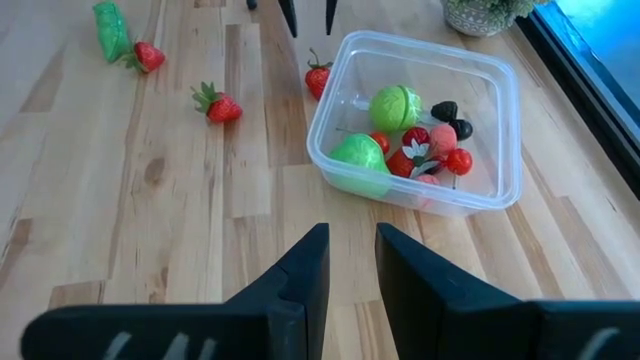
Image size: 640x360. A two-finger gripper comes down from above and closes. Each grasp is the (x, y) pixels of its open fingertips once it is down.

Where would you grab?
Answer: [[139, 80], [155, 44]]

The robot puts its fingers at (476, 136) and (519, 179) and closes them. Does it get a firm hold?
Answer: No

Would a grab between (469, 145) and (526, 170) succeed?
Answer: Yes

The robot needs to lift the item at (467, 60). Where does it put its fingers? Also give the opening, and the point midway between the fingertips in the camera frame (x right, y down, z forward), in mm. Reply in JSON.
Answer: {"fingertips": [[316, 94], [348, 102]], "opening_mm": 34, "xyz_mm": [9, -84, 328]}

